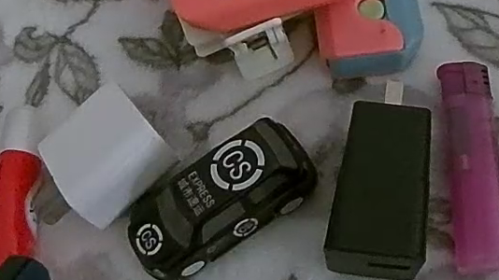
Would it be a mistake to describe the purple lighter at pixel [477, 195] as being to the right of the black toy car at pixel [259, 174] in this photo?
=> No
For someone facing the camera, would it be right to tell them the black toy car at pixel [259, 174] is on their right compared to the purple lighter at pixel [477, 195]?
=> Yes
